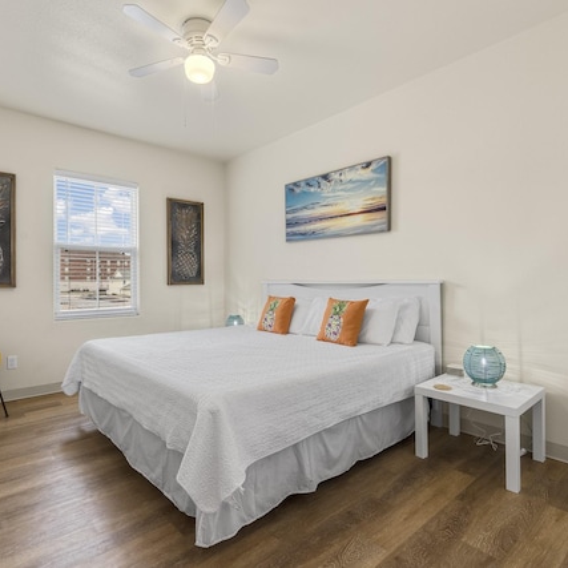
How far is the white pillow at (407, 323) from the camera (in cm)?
294.9
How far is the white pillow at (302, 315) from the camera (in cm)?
356.6
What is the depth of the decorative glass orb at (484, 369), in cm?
231.4
